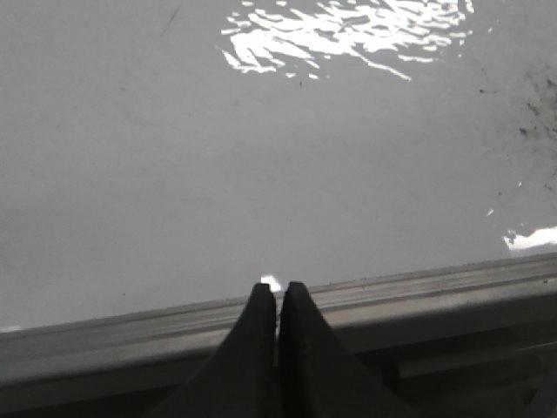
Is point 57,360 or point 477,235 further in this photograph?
point 477,235

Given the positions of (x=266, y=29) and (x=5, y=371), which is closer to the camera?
(x=5, y=371)

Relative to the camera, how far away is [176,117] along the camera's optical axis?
0.18 meters

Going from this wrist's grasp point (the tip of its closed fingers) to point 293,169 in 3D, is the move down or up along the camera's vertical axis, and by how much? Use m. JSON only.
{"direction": "up", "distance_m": 0.042}

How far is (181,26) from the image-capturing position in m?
0.19

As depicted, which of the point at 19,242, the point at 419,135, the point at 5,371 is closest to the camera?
the point at 5,371

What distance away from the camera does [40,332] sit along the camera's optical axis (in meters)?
0.15

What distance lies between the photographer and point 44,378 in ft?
0.47

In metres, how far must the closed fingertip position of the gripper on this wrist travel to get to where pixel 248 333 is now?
0.03

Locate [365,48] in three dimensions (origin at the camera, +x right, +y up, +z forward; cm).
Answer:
(3.9, 6.4, 19.3)

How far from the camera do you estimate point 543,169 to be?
19.1 cm

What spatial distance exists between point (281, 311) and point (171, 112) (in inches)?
4.34

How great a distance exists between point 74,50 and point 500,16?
0.19 meters

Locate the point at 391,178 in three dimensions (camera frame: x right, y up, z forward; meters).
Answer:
(0.048, 0.006, 0.184)

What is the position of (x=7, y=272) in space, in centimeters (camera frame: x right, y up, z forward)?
(-10.2, -3.0, 16.3)

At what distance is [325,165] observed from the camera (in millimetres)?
182

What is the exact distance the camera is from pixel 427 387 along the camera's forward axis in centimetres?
17.0

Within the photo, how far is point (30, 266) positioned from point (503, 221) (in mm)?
192

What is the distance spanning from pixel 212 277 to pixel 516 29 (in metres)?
0.18

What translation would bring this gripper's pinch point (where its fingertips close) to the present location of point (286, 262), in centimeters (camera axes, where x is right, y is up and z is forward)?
(0.3, 0.4, 5.7)

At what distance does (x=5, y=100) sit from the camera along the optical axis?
17.4cm

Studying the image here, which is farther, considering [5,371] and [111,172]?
[111,172]

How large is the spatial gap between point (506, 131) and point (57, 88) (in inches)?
7.61

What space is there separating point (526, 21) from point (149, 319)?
0.21 metres

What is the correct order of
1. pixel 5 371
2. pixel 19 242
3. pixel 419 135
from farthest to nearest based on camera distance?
pixel 419 135 > pixel 19 242 > pixel 5 371

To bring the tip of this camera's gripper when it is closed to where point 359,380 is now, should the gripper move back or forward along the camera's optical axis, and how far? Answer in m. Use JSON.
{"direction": "back", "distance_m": 0.045}

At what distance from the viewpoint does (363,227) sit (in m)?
0.18
